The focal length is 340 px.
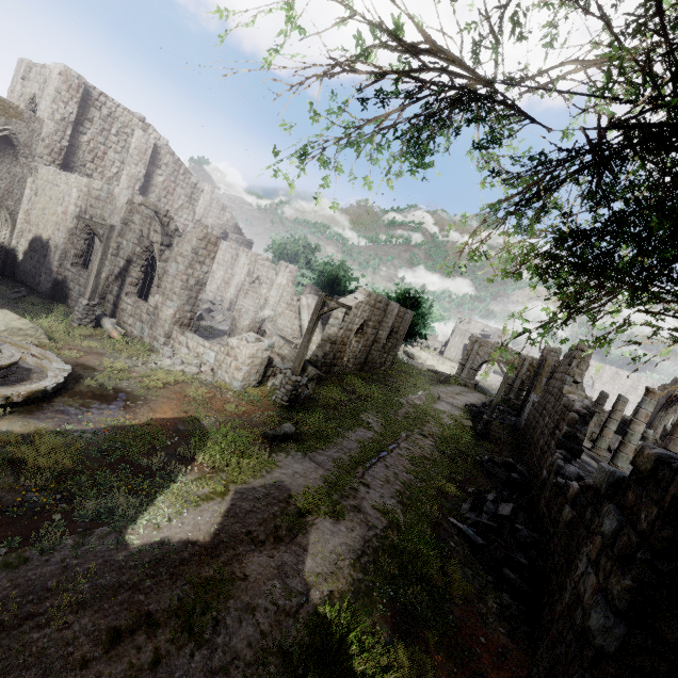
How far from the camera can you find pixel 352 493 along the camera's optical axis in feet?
30.5

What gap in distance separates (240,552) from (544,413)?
16.7m

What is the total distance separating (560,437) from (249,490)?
10.5 m

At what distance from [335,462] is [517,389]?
34.7m

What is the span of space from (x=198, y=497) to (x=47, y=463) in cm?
280

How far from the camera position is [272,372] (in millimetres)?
15707

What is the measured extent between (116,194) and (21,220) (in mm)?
9589

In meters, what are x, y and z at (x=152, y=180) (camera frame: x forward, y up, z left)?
(27.35, 12.71, 14.96)

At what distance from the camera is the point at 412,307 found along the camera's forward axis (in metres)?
36.7

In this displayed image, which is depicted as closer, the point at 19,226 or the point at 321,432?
the point at 321,432

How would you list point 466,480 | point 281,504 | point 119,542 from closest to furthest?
point 119,542 → point 281,504 → point 466,480

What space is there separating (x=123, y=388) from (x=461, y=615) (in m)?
10.5

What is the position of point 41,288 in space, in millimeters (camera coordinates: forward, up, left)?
(19859, 2954, 17410)

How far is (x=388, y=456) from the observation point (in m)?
12.5

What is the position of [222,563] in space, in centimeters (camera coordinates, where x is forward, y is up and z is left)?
(580, -382, 199)

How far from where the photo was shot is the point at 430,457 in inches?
539

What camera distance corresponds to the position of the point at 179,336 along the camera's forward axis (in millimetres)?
15349

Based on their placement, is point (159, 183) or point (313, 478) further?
point (159, 183)

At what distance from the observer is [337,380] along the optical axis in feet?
69.4

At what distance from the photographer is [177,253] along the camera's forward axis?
50.0ft

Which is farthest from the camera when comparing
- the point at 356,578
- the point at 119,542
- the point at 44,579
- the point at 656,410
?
the point at 656,410

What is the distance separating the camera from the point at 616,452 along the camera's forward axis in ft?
48.3

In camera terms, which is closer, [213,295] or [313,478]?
[313,478]
